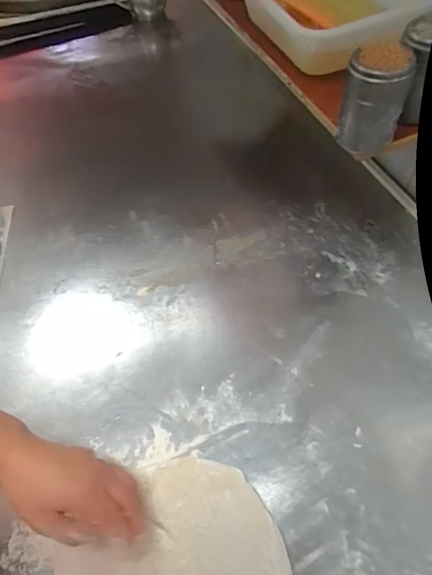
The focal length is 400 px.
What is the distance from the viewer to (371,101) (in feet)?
1.34

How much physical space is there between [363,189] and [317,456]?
457 mm

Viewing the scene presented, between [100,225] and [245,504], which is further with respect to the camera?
[100,225]

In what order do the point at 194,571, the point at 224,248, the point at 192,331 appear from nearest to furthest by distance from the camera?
1. the point at 194,571
2. the point at 192,331
3. the point at 224,248

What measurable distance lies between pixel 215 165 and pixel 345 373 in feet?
2.13

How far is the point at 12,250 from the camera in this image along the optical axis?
66.7 centimetres

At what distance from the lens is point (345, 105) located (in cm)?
43.8

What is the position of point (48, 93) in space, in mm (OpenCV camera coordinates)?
(-420, -487, 993)

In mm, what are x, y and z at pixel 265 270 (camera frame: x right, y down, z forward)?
(76, -26, 605)

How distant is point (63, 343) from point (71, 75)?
2.494ft

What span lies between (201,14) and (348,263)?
3.212 ft

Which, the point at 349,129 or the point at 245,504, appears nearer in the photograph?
the point at 245,504

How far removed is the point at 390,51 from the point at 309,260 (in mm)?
290

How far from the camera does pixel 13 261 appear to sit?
65.2cm

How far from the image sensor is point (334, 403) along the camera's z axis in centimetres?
48.5

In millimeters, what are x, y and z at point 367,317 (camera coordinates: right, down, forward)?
(210, 42, 551)

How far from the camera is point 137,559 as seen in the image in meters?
0.39

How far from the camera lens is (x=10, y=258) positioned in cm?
65.5

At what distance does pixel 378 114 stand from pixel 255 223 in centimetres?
28.0

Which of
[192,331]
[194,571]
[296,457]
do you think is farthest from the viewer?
[192,331]

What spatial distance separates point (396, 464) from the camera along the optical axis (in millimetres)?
444

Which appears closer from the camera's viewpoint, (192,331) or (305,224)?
(192,331)

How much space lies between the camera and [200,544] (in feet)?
1.28
